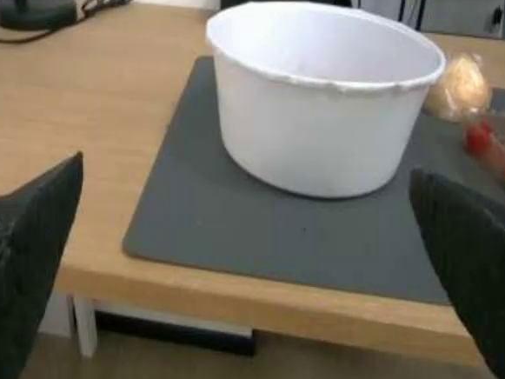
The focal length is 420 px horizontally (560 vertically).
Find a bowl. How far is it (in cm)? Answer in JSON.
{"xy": [326, 96], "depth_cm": 32.9}
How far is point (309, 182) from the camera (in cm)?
37.3
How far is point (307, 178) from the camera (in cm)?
37.1
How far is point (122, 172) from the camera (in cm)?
41.3
